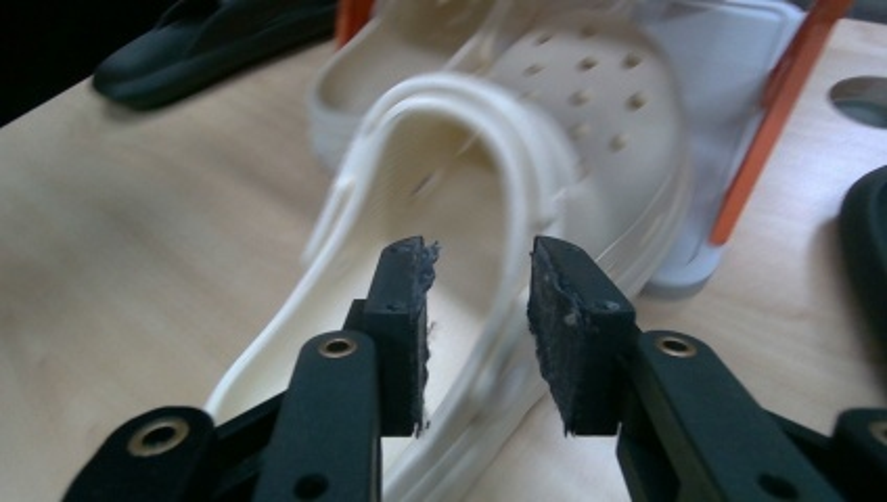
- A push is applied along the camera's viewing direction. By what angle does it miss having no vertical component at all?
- 53 deg
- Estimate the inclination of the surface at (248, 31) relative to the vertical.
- 6 deg
